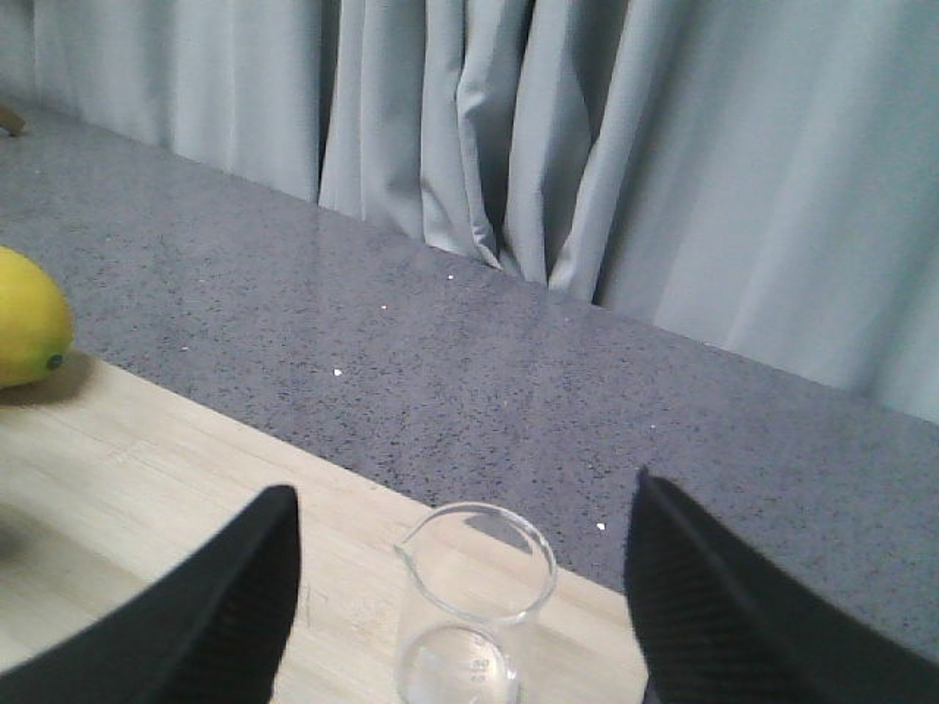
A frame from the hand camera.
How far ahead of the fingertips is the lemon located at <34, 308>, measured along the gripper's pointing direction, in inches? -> 8.7 inches
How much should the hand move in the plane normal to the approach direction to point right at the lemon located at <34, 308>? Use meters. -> 0.200 meters to the left, 0.034 meters down
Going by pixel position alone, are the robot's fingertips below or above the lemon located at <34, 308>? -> below
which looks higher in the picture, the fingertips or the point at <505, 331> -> the point at <505, 331>
